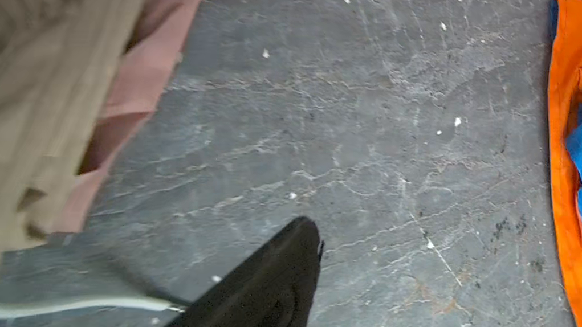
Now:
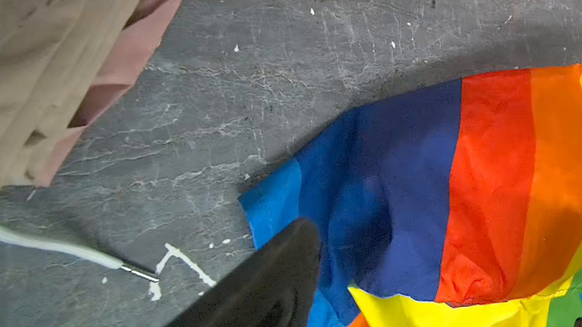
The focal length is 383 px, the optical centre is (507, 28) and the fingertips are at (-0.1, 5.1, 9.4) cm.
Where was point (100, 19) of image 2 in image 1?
[88, 49]
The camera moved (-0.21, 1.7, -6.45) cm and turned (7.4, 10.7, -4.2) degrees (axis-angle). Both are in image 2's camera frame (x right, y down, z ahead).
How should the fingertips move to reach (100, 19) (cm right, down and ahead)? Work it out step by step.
Match in image 1: (88, 49)
Lens distortion: small
Corrected for the turn = (88, 49) rotated by (-7.4, -10.7, 4.2) degrees = (-122, 69)
Parallax in x = -122 - 100 = -222 px
Pixels from centre = -122 - 507 = -629 px
Depth = (focal length * move right - pixels from centre * move ahead) / parallax = (383 * (-0.21) - (-629) * (-6.45)) / (-222) = (-80.43 - 4057.05) / (-222) = -4137.48 / (-222) = 18.6 cm
Right of the camera = (x - centre x) * depth / focal length = (100 - 507) * 18.6 / 383 = -19.8 cm
Down from the camera = (y - centre y) * depth / focal length = (19 - 28) * 18.6 / 383 = -0.4 cm
From the fingertips = (right, down, depth) - fingertips = (-19.8, -0.4, 18.6) - (-0.1, 5.1, 9.4) = (-19.7, -5.5, 9.2) cm
Between the fingers? no
